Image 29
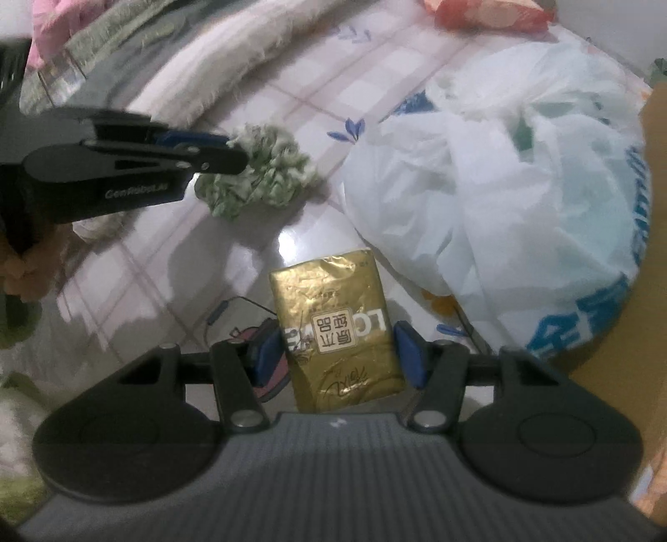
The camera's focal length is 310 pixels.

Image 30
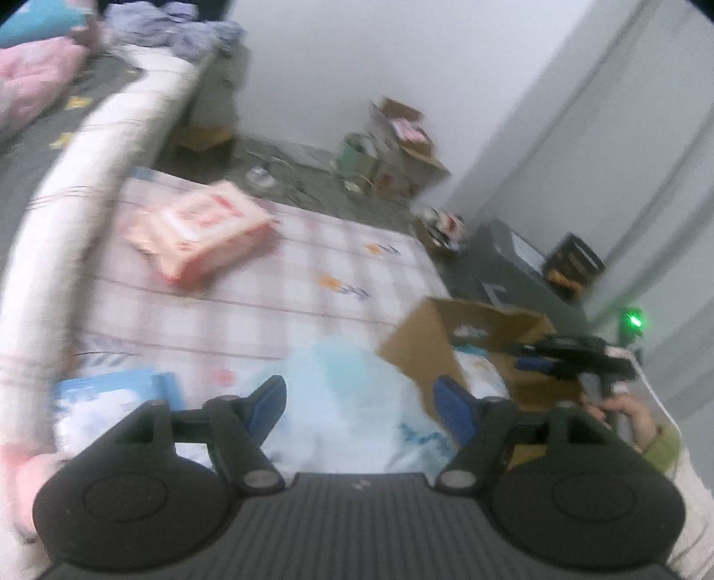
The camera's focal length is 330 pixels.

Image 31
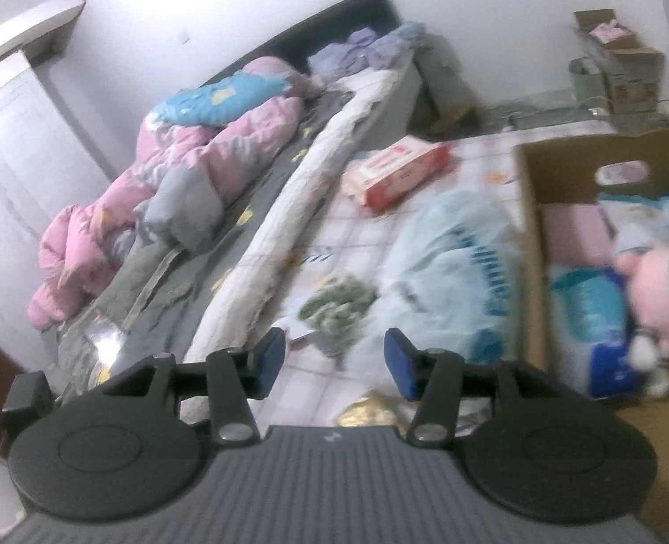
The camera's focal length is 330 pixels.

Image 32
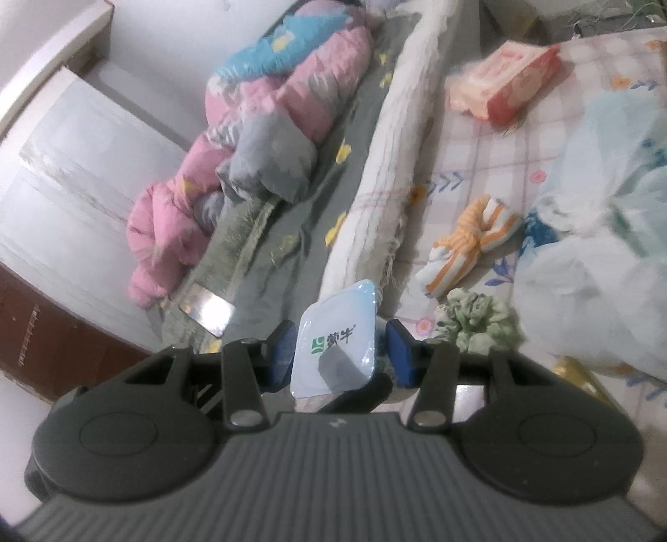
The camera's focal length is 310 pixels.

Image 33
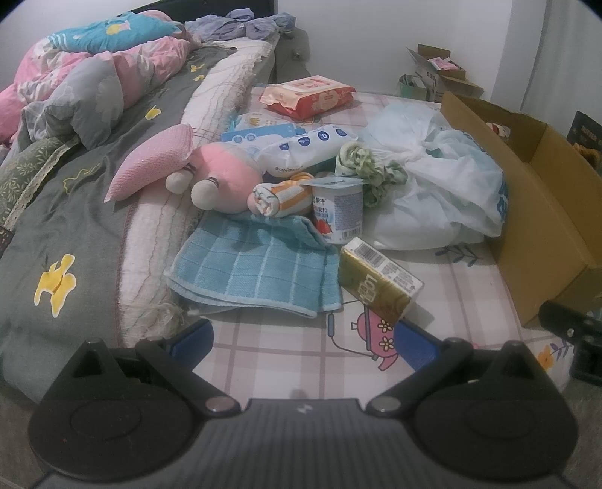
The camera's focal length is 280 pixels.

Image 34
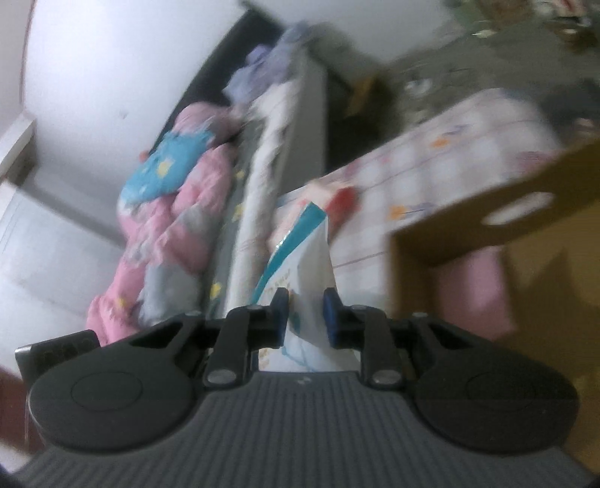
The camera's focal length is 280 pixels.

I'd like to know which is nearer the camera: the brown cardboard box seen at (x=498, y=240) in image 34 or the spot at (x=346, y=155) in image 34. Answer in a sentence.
That's the brown cardboard box seen at (x=498, y=240) in image 34.
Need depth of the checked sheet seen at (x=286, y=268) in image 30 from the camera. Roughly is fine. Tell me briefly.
Somewhere near 0.45 m.
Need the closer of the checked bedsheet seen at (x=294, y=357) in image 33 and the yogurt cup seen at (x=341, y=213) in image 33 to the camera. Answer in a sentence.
The checked bedsheet is the nearer one.
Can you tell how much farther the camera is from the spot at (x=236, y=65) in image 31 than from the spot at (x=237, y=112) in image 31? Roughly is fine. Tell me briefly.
About 0.74 m.
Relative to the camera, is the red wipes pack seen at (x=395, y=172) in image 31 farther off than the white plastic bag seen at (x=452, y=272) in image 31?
yes
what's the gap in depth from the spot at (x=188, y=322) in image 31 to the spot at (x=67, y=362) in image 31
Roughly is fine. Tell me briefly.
By about 0.09 m.
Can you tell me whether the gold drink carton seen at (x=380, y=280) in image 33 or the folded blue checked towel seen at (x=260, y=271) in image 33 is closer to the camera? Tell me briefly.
The gold drink carton, by the look of it.
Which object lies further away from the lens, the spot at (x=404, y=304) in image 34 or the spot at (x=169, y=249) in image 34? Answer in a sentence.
The more distant is the spot at (x=169, y=249) in image 34.
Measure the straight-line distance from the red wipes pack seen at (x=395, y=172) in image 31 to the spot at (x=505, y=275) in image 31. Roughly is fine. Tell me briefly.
Approximately 0.34 m.
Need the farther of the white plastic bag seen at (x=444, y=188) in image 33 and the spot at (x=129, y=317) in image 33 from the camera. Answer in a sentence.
My answer is the white plastic bag seen at (x=444, y=188) in image 33.
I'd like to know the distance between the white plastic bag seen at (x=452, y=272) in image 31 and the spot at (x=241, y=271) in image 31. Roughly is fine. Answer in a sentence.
It comes to 0.36 m.
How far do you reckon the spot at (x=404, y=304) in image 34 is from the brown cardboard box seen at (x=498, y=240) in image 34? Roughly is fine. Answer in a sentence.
The distance is about 0.14 m.
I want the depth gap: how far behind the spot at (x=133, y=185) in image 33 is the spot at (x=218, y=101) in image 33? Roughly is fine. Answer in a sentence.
It's 0.19 m farther away.
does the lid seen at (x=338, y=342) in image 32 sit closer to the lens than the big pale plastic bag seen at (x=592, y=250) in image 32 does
yes
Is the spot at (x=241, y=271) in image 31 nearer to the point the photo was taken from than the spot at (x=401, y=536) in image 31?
no
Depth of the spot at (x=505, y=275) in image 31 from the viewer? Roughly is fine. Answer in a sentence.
Its depth is about 0.24 m.
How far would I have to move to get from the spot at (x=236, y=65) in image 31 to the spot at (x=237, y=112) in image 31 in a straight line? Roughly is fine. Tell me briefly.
Estimated: 1.14 m.
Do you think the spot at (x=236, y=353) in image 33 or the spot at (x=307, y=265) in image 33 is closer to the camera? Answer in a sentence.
The nearer one is the spot at (x=236, y=353) in image 33.
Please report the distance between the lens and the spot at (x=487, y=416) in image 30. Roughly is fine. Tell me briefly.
Somewhere near 0.09 m.
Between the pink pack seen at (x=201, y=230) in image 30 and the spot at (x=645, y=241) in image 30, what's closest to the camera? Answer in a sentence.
It looks like the pink pack seen at (x=201, y=230) in image 30 is nearer.
